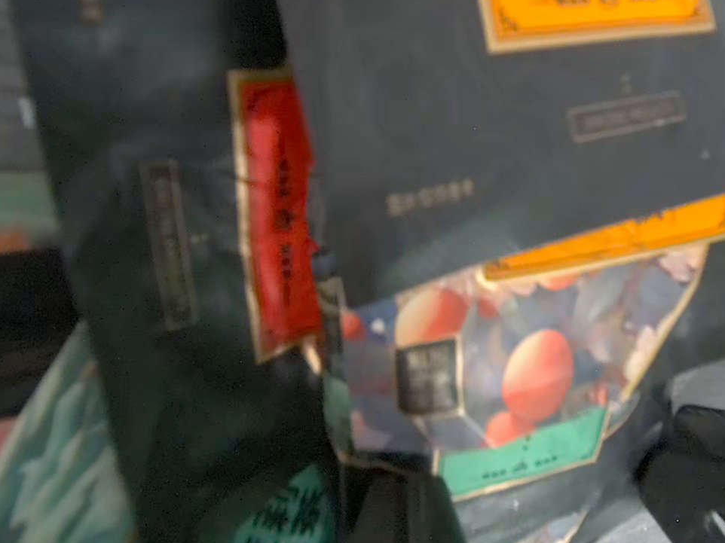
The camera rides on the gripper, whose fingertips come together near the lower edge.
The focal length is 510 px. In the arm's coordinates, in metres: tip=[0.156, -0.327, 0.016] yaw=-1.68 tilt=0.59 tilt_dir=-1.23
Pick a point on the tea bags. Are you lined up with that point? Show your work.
Tea bags: at (484, 99)
Spot straight below the gripper: (381, 497)
Offset right in the picture: about 0.002 m
Offset up in the picture: about 0.071 m
Picture right, in the arm's axes = (cos(yaw), sin(yaw)) = (cos(-1.68), sin(-1.68)) = (-0.109, -0.994)
Picture up, in the arm's axes = (-sin(yaw), cos(yaw)) = (0.994, -0.109)
Move = offset right * picture right + offset up * picture up = 0.002 * (-0.109, -0.994) + 0.071 * (0.994, -0.109) = (0.070, -0.010) m
Goal = tip + move = (0.156, -0.327) + (0.070, -0.010) = (0.226, -0.337) m
Distance to move = sqrt(0.070^2 + (-0.010)^2) = 0.071 m
Lined up (within 0.02 m)? 0.071 >= 0.02, so no
